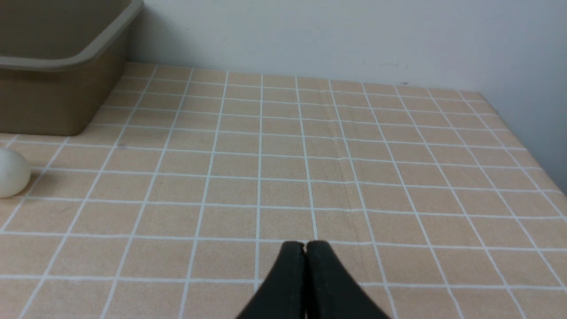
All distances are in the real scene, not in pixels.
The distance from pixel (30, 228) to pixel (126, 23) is 9.3 in.
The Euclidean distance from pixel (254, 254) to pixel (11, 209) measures 7.8 in.
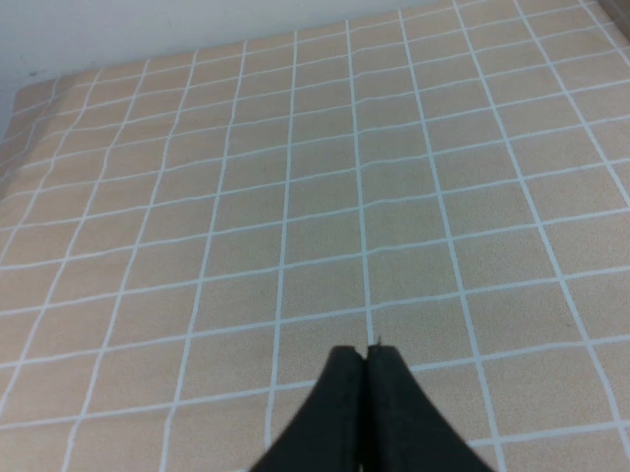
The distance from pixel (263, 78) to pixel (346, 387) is 17.0 in.
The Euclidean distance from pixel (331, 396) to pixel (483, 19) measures 18.2 in.
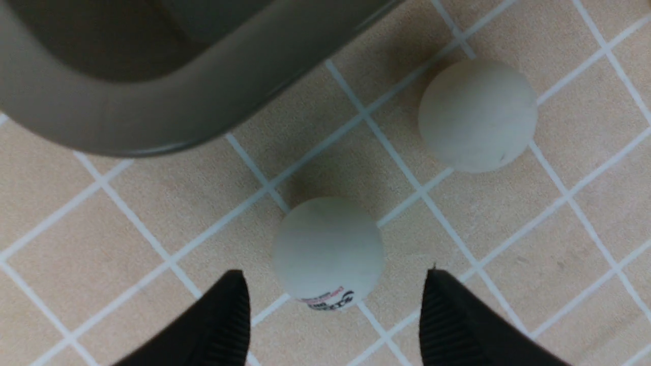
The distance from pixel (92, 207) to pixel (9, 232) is 1.1 in.
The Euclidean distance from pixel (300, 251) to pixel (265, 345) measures 2.2 in.
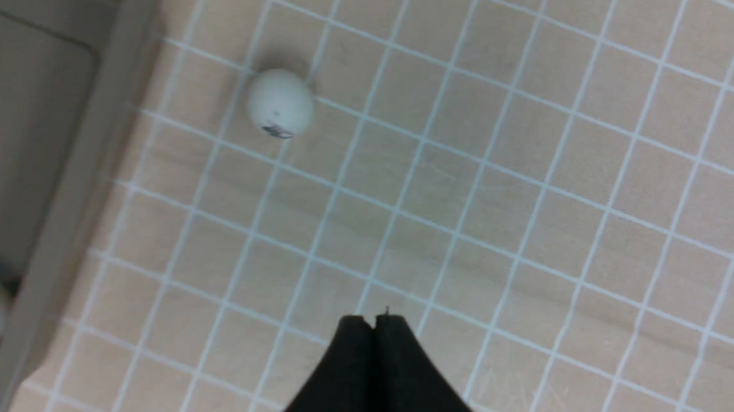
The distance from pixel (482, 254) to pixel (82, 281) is 9.7 in.
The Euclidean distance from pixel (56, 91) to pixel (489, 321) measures 11.9 in.
